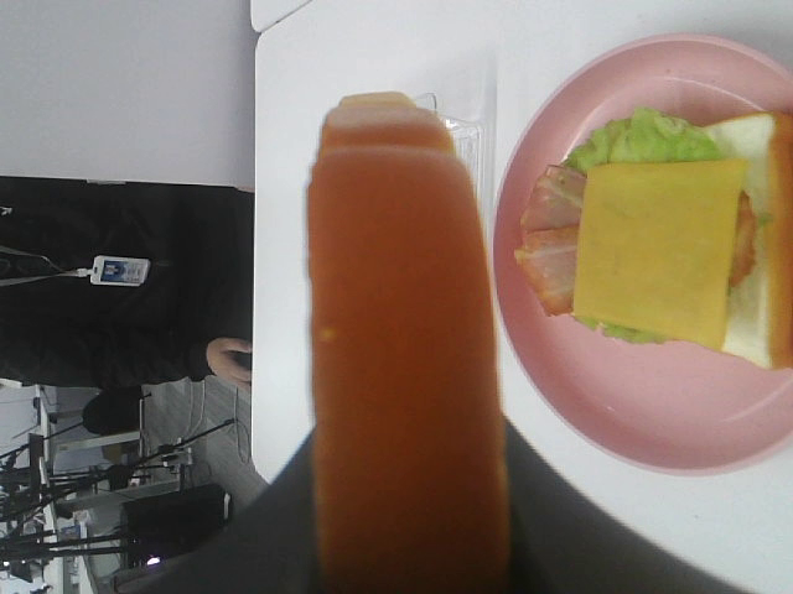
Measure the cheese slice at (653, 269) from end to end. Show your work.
Real size ≈ 7.8 cm
Endpoints: (646, 330), (667, 163)
Apparent size = √((667 − 646)² + (330 − 163)²) = 168 px
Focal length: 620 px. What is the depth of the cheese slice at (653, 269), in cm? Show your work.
Depth = focal length × real size / apparent size = 620 × 7.8 / 168 = 28.8 cm
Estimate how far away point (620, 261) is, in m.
0.306
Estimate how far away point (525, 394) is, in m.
0.414
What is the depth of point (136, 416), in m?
4.704
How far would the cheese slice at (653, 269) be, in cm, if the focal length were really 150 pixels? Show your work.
Depth = focal length × real size / apparent size = 150 × 7.8 / 168 = 7.0 cm
